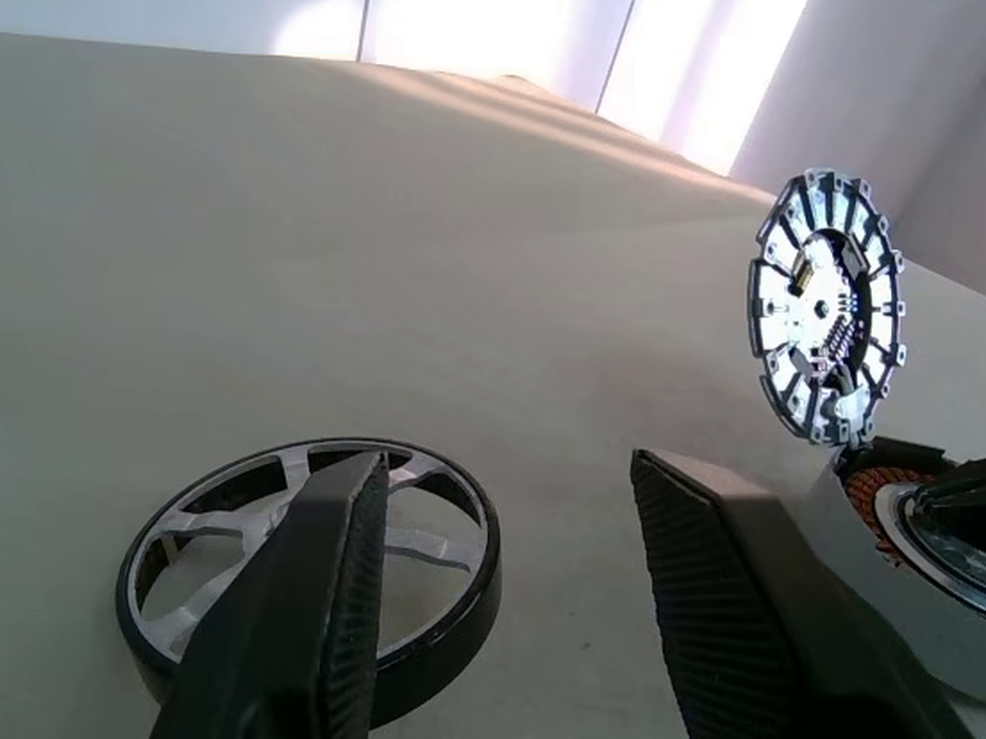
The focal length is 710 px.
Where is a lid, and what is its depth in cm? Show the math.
Position in the image: (824, 300)
Endpoints: (826, 170), (826, 443)
Apparent size = 443 - 170 = 273 px
Actual size ≈ 9.0 cm
Depth = focal length × actual size / apparent size = 710 × 9.0 / 273 = 23.4 cm
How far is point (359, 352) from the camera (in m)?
0.28
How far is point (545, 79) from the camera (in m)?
0.91
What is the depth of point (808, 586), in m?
0.07
